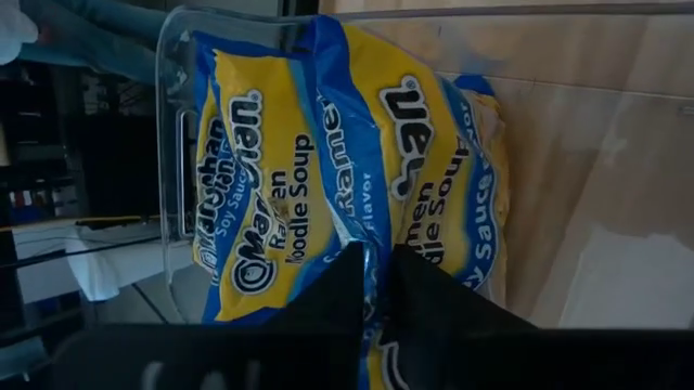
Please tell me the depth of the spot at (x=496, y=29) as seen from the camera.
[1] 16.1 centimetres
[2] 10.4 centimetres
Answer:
1
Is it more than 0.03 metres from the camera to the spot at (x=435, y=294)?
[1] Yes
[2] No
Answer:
1
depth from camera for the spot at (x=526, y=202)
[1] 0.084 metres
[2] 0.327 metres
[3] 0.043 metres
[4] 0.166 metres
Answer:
4
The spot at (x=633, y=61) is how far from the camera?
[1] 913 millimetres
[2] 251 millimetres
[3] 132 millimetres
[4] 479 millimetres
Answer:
3
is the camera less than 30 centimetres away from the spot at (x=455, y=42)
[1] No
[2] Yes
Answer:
2
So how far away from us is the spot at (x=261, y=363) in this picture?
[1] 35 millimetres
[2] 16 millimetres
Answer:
1
